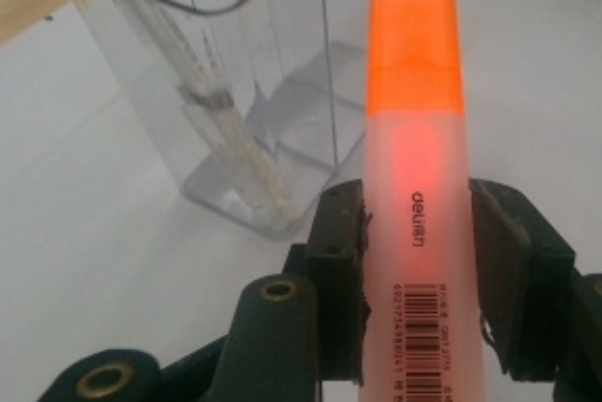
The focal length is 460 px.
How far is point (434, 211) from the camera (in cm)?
9.0
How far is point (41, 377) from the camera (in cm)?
15.6
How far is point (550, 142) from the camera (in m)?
0.221
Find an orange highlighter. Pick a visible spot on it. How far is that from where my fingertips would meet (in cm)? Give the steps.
Where the fingertips would meet: at (411, 220), depth ~ 11.2 cm
Orange highlighter: at (422, 396), depth ~ 7.9 cm
Forward = object depth - fingertip depth = 7.9 - 11.2 = -3.3 cm
Right of the fingertips ~ -0.1 cm
Down from the fingertips ~ 3.0 cm
Straight-line distance = sqrt(forward**2 + right**2 + down**2) = sqrt((-3.3)**2 + (-0.1)**2 + 3.0**2) = 4.5 cm
